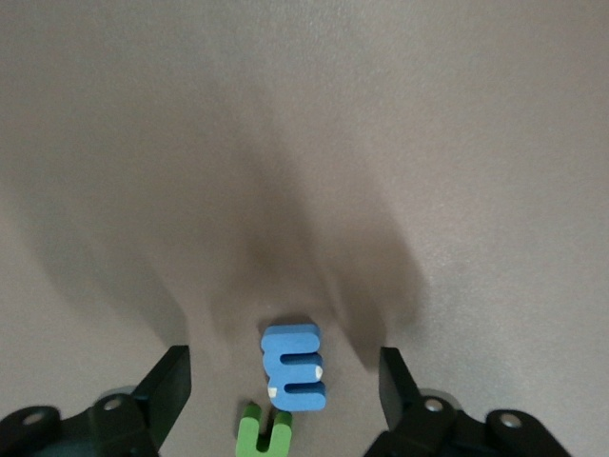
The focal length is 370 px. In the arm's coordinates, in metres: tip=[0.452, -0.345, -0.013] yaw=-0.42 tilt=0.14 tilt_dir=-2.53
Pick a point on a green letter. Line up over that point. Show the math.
Green letter: at (247, 442)
Going straight down, the gripper lands at: (284, 372)
Offset right in the picture ≈ -0.015 m
Offset up in the picture ≈ -0.028 m
Picture right, in the arm's axes = (cos(yaw), sin(yaw)) = (cos(-0.42), sin(-0.42)) = (0.913, -0.408)
Picture up, in the arm's axes = (-sin(yaw), cos(yaw)) = (0.408, 0.913)
Move = offset right × picture right + offset up × picture up = -0.015 × (0.913, -0.408) + (-0.028) × (0.408, 0.913) = (-0.025, -0.019) m
Target = tip + move = (0.452, -0.345) + (-0.025, -0.019) = (0.427, -0.364) m
Length of the move = √((-0.025)² + (-0.019)²) = 0.031 m
Lined up before the move (within 0.02 m)? 0.031 ≥ 0.02, so no
